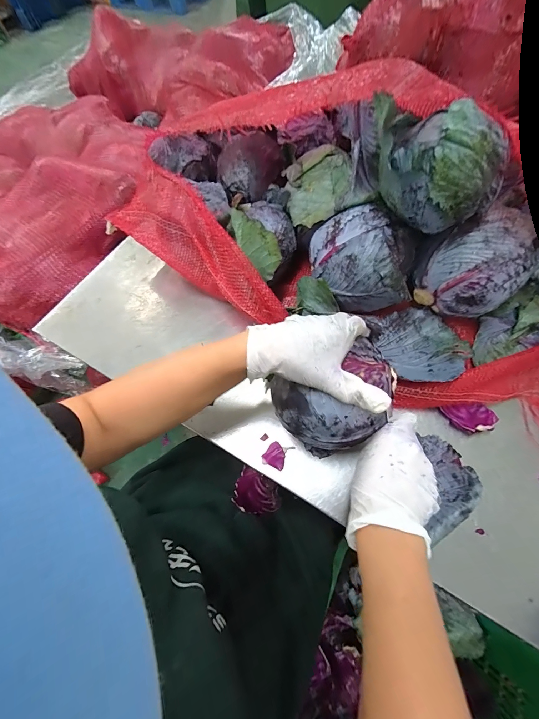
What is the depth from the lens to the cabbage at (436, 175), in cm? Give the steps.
Edge pixels: (449, 103), (449, 228)
Real span across the line of sight ≈ 15.5 cm
Span in the image = 228 − 103 = 125 px
Focal length ≈ 280 px
Depth = focal length × real span ÷ span in the image = 280 × 15.5 ÷ 125 = 34.7 cm
